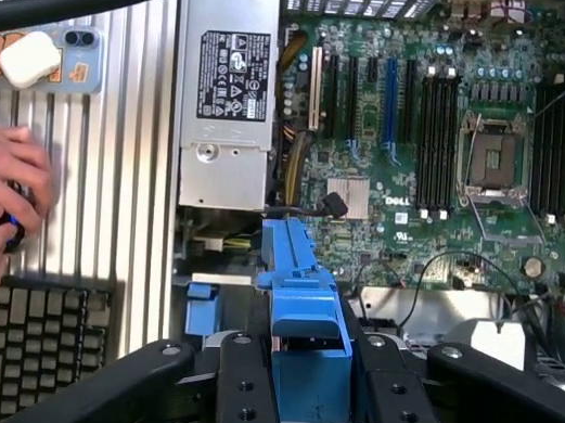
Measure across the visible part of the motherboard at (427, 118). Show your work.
Actual span ~ 28.8 cm
Edges: (424, 286), (430, 21)
Span in pixels = sqrt((430 - 424)**2 + (286 - 21)**2) = 265 px
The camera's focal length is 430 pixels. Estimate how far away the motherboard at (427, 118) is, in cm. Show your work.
Distance = focal length * actual span / span in pixels = 430 * 28.8 / 265 = 46.7 cm
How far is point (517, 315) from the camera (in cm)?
47.5
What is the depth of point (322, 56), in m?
0.448
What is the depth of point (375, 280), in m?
0.463
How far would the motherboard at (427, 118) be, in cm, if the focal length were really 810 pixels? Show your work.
Distance = focal length * actual span / span in pixels = 810 * 28.8 / 265 = 88.0 cm
